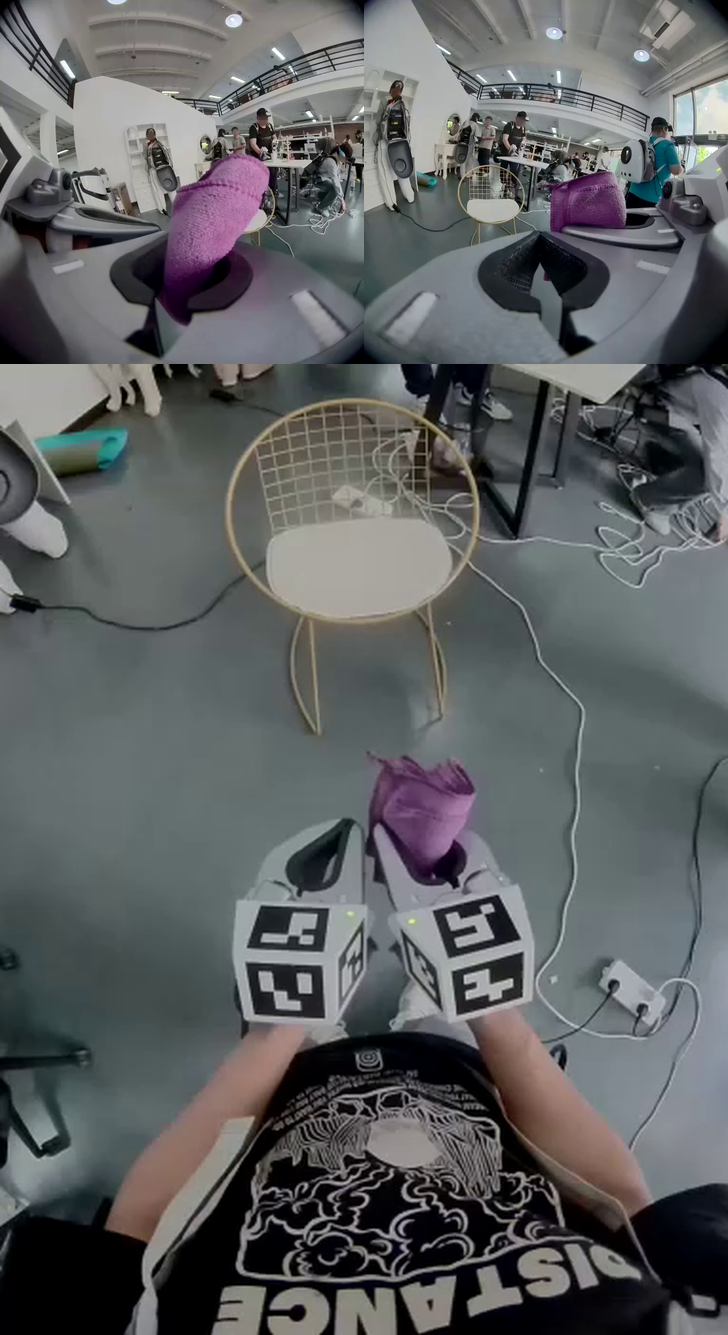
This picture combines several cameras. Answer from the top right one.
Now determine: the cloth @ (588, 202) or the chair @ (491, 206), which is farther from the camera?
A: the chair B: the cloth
A
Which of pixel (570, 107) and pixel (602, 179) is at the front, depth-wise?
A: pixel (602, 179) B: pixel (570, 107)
A
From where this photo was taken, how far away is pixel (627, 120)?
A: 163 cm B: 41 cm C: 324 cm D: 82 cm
C
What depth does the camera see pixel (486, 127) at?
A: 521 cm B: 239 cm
B
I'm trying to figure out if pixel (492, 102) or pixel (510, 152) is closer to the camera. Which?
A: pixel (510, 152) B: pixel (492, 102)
A
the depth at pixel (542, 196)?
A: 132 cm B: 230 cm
B
